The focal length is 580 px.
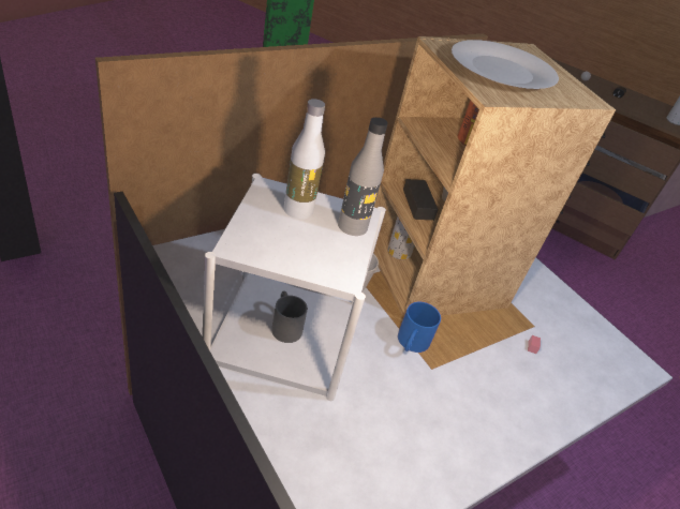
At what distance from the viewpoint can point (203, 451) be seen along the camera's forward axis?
3.762 feet

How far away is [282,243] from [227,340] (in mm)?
296

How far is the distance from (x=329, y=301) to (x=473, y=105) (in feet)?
1.794

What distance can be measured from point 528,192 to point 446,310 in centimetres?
36.2

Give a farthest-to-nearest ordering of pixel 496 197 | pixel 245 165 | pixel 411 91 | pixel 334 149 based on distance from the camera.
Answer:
pixel 334 149, pixel 245 165, pixel 411 91, pixel 496 197

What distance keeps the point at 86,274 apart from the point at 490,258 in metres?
1.549

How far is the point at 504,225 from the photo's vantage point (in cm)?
125.9

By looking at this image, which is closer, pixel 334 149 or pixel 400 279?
pixel 400 279

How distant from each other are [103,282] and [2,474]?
2.505 ft

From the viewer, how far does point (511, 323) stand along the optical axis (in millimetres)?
1447

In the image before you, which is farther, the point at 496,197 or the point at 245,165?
the point at 245,165

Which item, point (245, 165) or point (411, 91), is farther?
point (245, 165)

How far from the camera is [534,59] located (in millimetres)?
1209

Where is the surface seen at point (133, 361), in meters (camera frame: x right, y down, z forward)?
(-0.576, 0.299, 1.606)

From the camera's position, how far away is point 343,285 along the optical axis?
1000 millimetres

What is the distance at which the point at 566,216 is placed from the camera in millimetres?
2739

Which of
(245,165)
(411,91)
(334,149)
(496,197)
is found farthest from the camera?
(334,149)

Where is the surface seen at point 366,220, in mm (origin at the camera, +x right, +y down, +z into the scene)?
(50, -65, 1091)

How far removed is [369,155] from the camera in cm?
100.6

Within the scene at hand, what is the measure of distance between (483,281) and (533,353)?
0.212 m

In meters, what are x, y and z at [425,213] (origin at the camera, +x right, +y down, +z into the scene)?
(0.201, -0.096, 1.358)

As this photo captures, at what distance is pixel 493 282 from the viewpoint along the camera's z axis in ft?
4.566

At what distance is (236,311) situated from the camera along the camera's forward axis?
1289 mm
